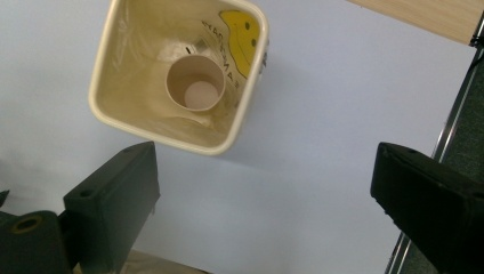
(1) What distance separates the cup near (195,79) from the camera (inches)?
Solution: 15.0 inches
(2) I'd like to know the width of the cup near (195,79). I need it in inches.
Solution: 3.3 inches
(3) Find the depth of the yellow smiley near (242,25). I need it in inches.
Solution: 11.0 inches
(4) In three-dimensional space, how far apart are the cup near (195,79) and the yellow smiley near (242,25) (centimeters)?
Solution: 12.9 centimeters
